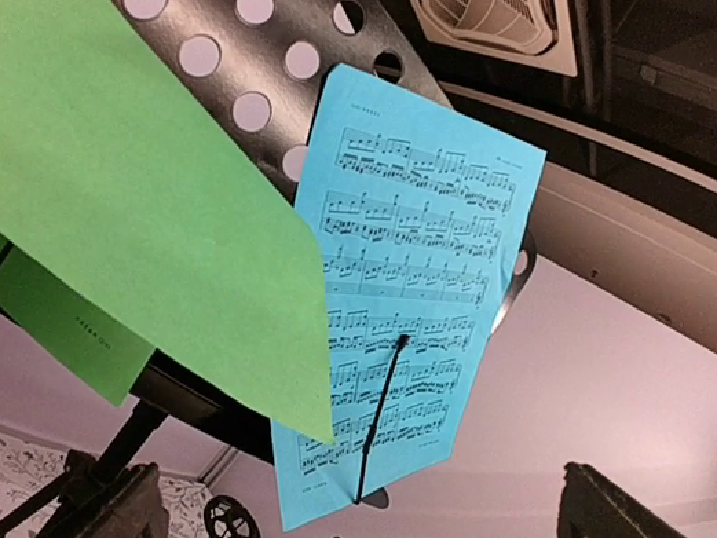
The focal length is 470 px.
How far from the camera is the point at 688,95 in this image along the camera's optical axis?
188.8 centimetres

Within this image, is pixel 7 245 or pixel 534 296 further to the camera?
pixel 534 296

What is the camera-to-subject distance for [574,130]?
212.2 centimetres

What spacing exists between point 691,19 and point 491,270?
256.9 cm

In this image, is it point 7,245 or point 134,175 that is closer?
point 134,175

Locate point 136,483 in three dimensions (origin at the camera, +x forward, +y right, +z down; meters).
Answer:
(0.084, -0.046, 0.045)

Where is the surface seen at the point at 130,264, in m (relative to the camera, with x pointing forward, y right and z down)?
(0.112, -0.059, -0.001)

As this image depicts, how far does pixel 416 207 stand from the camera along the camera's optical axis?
1.059 ft

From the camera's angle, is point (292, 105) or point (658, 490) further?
point (658, 490)

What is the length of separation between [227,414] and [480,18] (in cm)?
229.2

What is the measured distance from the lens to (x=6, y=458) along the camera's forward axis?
55.8 centimetres

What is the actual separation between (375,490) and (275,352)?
0.808ft

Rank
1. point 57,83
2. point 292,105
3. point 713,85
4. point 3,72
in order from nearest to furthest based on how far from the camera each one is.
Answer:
1. point 3,72
2. point 57,83
3. point 292,105
4. point 713,85

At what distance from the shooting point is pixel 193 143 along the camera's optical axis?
17.6 cm

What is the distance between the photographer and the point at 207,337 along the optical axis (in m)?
0.124

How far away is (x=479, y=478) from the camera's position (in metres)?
0.851

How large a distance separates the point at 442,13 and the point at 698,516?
7.732 ft

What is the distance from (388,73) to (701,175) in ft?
6.819

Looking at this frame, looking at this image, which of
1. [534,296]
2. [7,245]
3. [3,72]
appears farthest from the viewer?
[534,296]

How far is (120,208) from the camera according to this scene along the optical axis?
119mm

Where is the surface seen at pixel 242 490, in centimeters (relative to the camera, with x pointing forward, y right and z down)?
(103.9, -28.2, 54.2)

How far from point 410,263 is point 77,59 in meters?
0.252

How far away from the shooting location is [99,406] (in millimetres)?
768
